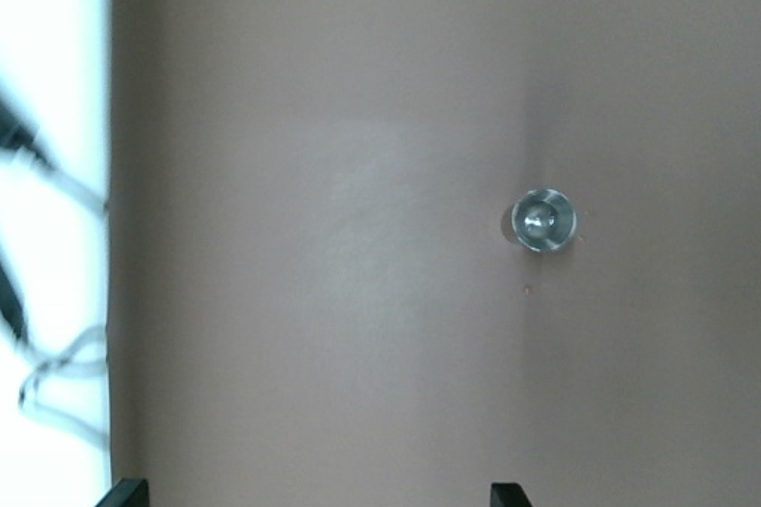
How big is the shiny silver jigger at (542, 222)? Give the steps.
Actual size ≈ 5.8 cm
Edge pixels: (522, 243), (566, 198)
Size in pixels = √((566 - 522)² + (243 - 198)²) = 63 px
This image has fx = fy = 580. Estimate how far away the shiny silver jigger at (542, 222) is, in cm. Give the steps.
Depth = focal length · actual size / size in pixels = 580 · 5.8 / 63 = 53.4 cm
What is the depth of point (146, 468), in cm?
62.0
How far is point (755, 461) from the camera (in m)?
0.537
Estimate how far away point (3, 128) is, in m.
0.565
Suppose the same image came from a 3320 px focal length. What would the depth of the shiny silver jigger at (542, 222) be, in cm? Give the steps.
Depth = focal length · actual size / size in pixels = 3320 · 5.8 / 63 = 305.7 cm
